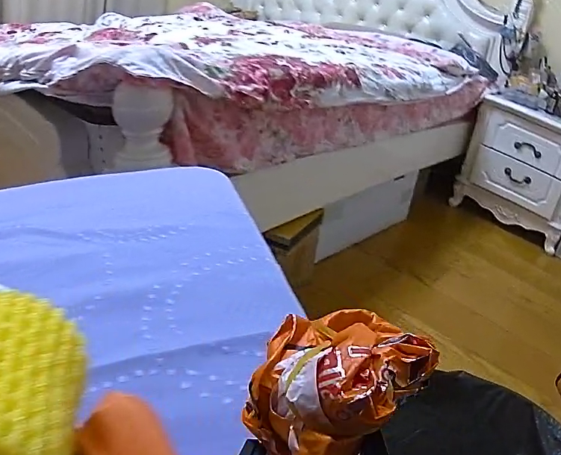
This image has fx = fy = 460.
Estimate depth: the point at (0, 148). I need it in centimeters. 120.6 cm
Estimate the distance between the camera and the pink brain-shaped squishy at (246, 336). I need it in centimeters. pink brain-shaped squishy not found
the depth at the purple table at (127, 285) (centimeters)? 26.4 cm
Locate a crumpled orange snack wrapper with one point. (336, 393)
